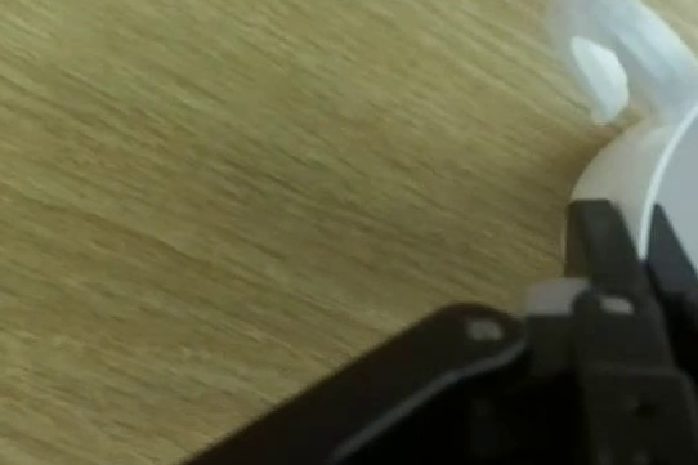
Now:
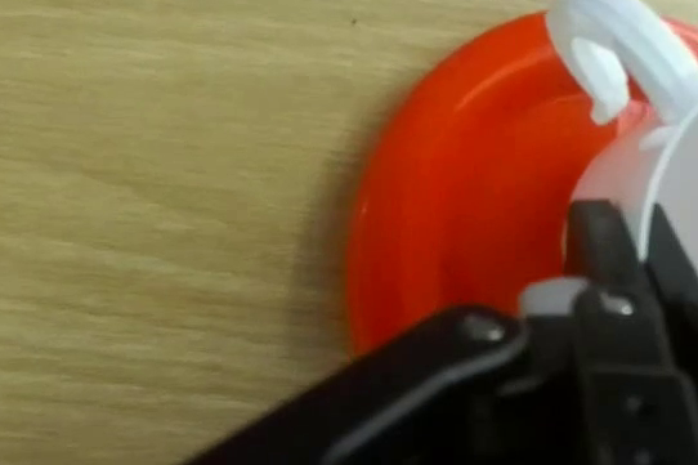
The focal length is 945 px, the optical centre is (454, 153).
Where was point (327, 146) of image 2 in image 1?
out of view
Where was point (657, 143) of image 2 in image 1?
moved
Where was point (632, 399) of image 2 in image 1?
on the gripper
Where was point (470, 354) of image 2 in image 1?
on the gripper
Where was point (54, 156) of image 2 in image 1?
out of view
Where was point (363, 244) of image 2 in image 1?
out of view
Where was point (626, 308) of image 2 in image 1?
on the gripper
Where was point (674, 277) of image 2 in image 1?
on the gripper
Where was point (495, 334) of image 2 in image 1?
on the gripper
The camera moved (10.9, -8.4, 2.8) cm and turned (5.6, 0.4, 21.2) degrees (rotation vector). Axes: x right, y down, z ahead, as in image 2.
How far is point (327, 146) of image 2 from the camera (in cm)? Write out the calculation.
In image 1: out of view, so can't triangulate
Depth by eye ≈ 23.3 cm
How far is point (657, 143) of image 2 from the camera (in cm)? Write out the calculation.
In image 1: it moved, so can't triangulate
Depth by eye ≈ 17.1 cm
